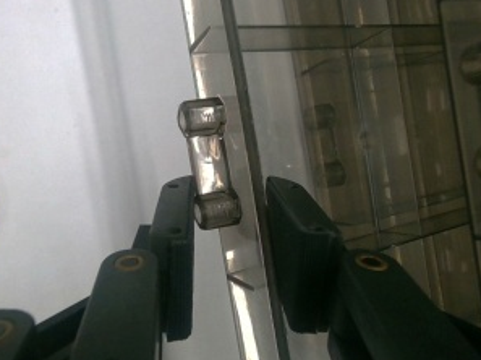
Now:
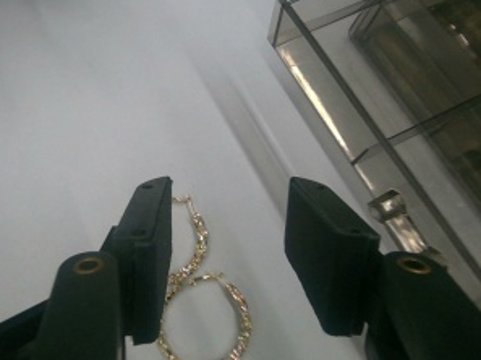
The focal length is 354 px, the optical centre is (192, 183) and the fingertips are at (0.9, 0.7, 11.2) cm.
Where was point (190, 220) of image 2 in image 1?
out of view
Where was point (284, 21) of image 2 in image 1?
out of view
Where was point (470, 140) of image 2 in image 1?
[329, 92]
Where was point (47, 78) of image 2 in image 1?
out of view
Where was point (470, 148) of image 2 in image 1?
[327, 101]
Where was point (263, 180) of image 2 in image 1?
[83, 52]
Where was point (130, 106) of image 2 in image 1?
out of view
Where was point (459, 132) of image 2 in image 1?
[324, 79]
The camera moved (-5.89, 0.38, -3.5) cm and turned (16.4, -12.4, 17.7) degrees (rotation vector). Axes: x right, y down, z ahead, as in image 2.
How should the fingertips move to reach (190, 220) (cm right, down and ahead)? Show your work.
Match in image 1: out of view, so can't triangulate
Estimated depth ~ 17.8 cm
Right of the camera = (x - centre x) * depth / focal length = (190 - 192) * 17.8 / 354 = -0.1 cm
Down from the camera = (y - centre y) * depth / focal length = (220 - 183) * 17.8 / 354 = 1.9 cm
From the fingertips = (right, down, depth) - fingertips = (-0.1, 1.9, 17.8) - (0.9, 0.7, 11.2) = (-1.0, 1.2, 6.6) cm
If I closed now, would that point be between the fingertips? no
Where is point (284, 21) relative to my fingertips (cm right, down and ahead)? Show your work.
Match in image 1: out of view, so can't triangulate
Estimated depth ~ 15.8 cm
Right of the camera = (x - centre x) * depth / focal length = (284 - 192) * 15.8 / 354 = 4.1 cm
Down from the camera = (y - centre y) * depth / focal length = (21 - 183) * 15.8 / 354 = -7.2 cm
From the fingertips = (right, down, depth) - fingertips = (4.1, -7.2, 15.8) - (0.9, 0.7, 11.2) = (3.2, -7.9, 4.6) cm
If I closed now, would that point be between the fingertips? no
